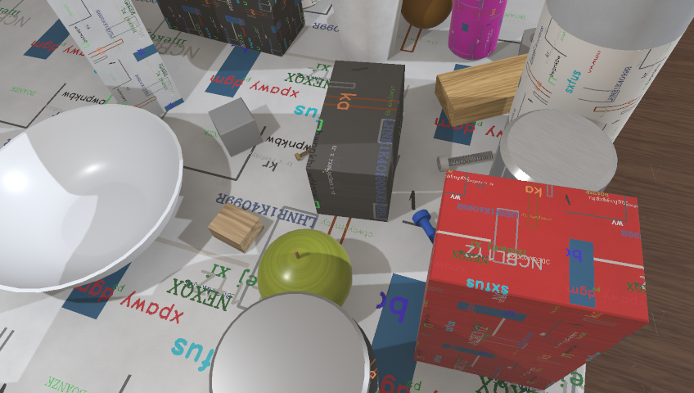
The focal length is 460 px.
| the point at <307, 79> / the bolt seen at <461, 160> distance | 19.8 centimeters |
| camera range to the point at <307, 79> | 51.3 centimeters |
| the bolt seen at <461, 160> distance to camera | 42.6 centimeters |
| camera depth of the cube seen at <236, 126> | 43.5 centimeters |
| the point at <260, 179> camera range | 44.4 centimeters |
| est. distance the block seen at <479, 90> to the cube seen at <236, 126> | 23.8 centimeters |
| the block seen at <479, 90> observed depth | 45.0 centimeters |
